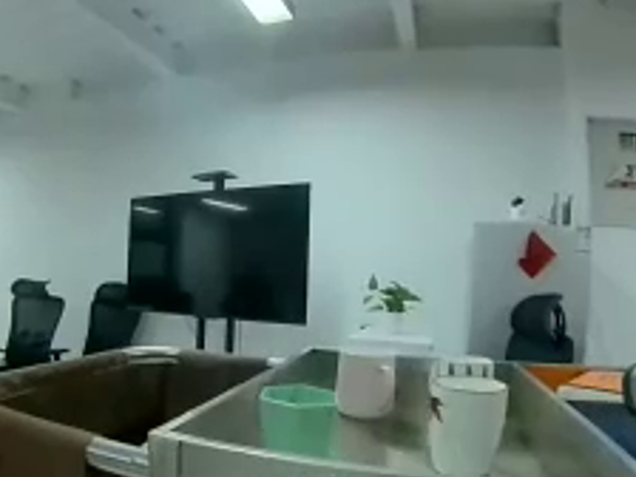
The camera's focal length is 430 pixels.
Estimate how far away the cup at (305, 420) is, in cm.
35.2
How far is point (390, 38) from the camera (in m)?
2.47
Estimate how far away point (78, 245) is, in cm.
326.7
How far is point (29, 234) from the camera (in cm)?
346.0
